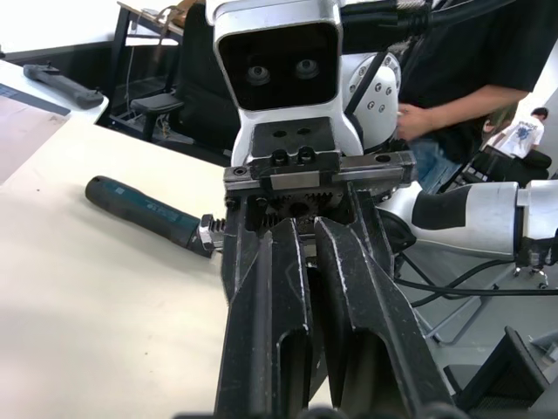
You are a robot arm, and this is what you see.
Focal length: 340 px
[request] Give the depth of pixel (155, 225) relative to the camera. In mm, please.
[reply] ~400 mm
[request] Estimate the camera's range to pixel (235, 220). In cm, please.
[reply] ~12.8 cm
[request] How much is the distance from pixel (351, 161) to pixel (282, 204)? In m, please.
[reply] ~0.032 m
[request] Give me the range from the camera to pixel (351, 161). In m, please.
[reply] ~0.133 m
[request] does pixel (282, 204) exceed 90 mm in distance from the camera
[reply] yes
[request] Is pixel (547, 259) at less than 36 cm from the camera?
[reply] yes
